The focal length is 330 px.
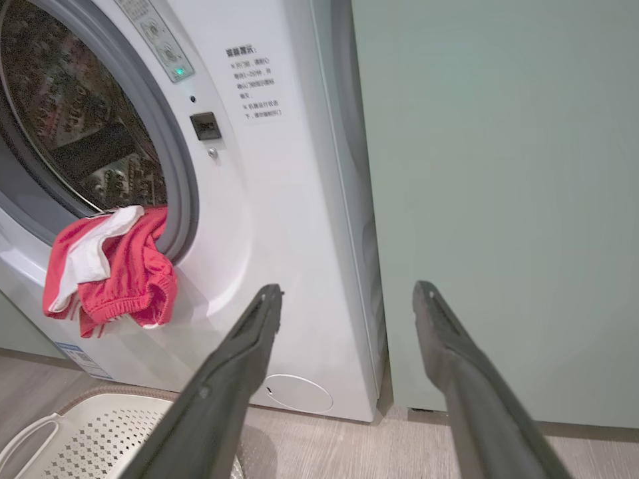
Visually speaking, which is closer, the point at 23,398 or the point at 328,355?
the point at 328,355

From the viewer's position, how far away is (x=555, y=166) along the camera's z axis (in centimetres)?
21.7

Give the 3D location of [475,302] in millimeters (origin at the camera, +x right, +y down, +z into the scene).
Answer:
(153, 62, 309)

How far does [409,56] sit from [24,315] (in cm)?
76.2

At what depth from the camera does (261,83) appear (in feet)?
0.77

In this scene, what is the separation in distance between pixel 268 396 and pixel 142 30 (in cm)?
50.6

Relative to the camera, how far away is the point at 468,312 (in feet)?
1.04

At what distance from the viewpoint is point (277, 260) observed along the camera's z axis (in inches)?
13.23

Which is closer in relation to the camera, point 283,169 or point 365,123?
point 365,123

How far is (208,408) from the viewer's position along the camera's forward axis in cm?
6.3

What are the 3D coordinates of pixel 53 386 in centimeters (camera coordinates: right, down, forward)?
(-60.8, 33.8, 76.3)

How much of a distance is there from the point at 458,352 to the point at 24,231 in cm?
59.3

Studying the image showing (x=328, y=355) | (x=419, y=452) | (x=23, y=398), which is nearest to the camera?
(x=328, y=355)

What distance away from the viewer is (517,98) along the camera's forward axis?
200 mm

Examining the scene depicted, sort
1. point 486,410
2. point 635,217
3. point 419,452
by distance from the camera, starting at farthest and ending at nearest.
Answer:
point 419,452 → point 635,217 → point 486,410

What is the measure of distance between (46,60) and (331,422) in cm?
76.1

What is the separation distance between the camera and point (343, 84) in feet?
0.76

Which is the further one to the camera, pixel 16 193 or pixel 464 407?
pixel 16 193

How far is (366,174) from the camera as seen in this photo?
0.27m

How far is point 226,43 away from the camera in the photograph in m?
0.22

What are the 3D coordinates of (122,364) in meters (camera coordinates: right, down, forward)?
(-0.359, 0.228, 0.611)

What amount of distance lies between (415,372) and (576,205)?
0.879 feet

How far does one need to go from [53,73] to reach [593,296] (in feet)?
2.68
